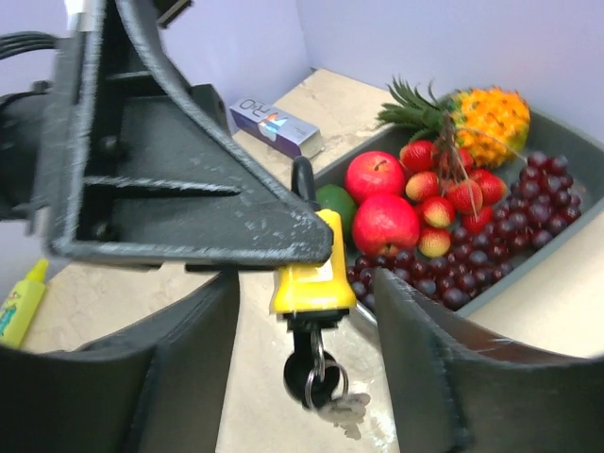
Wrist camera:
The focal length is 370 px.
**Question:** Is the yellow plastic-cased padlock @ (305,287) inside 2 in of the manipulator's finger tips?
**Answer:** yes

